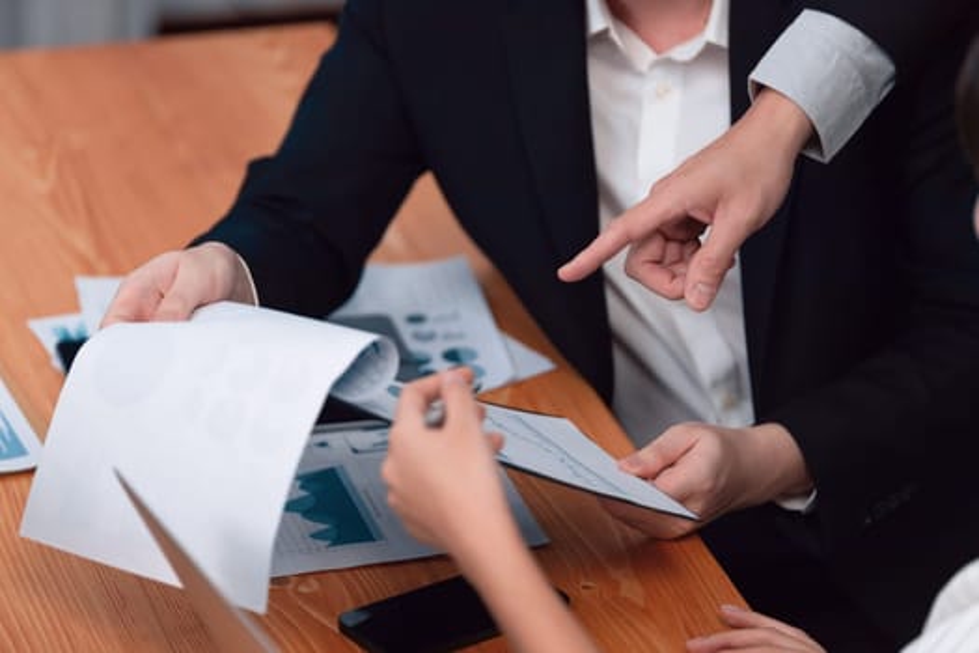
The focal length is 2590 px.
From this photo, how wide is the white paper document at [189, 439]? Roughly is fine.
0.2 m.
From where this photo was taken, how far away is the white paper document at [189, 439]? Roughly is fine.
1.8 m.
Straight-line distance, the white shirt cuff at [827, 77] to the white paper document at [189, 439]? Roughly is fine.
0.6 m.
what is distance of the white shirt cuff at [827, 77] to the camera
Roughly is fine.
2.0 m.
